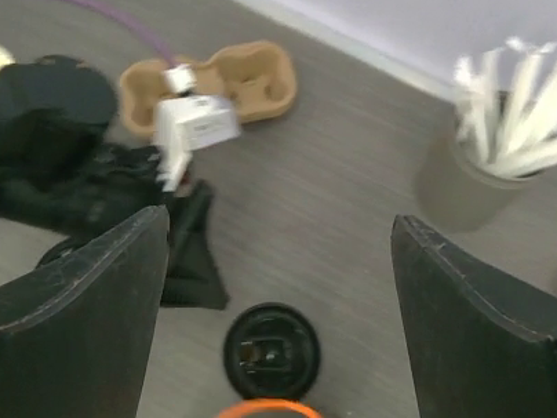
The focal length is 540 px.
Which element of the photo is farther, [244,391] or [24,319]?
[244,391]

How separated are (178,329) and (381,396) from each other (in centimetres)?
22.8

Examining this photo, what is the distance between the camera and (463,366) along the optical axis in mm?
92

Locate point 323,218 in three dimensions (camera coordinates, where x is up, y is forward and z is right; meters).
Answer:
(-0.011, 0.654, 0.054)

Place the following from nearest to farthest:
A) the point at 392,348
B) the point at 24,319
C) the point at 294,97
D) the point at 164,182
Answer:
1. the point at 24,319
2. the point at 164,182
3. the point at 392,348
4. the point at 294,97

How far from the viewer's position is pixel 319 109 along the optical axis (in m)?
0.708

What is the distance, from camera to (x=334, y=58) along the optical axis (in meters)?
0.739

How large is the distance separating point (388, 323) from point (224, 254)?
0.660 feet

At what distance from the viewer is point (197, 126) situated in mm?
375

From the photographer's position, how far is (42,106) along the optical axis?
0.943 feet

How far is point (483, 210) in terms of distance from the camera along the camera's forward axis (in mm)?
593

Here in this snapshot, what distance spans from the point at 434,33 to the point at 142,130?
38.9 centimetres

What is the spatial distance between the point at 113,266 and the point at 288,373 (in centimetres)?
38.9

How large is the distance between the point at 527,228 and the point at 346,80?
0.979ft

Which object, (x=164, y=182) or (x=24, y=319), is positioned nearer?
(x=24, y=319)

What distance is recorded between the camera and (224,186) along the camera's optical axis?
0.664 m

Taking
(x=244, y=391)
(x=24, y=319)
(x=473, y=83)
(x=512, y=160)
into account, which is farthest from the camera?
(x=512, y=160)

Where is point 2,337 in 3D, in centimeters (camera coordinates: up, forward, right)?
(-1.5, 6.7, -3.3)

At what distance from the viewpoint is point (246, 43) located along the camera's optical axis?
2.438 feet

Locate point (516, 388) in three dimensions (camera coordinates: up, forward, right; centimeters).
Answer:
(-2.3, 7.1, 3.1)

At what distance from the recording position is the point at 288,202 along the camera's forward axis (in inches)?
26.00

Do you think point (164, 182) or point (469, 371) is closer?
point (469, 371)

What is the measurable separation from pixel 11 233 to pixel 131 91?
21.6cm
